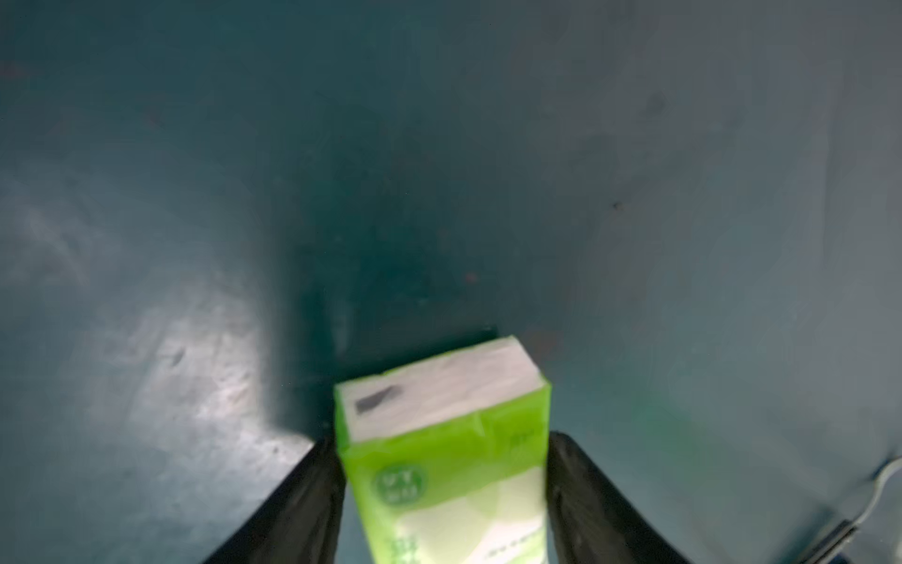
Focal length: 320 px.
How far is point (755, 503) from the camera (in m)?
0.20
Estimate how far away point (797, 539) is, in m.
0.24
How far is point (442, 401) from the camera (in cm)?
7.9
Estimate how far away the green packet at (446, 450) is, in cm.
8.0
